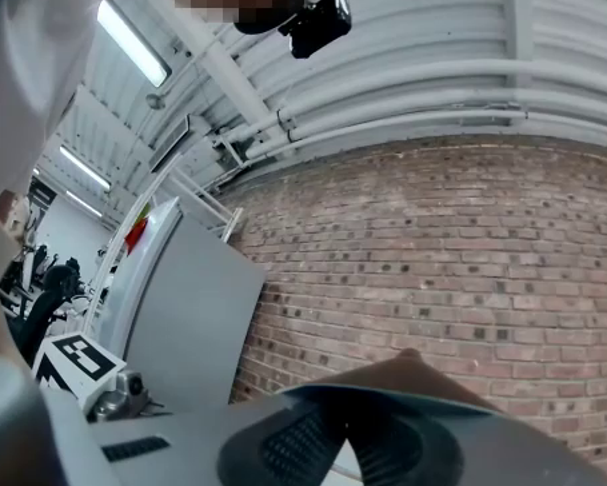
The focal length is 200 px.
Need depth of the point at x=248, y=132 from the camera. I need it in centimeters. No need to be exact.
158 centimeters.
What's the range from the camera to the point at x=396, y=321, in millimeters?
645 millimeters.
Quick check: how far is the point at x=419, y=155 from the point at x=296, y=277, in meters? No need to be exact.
1.02 meters.
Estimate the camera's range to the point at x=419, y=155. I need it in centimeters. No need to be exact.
107 centimeters.
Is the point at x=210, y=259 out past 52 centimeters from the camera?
Yep.
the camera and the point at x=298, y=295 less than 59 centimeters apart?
Nope.
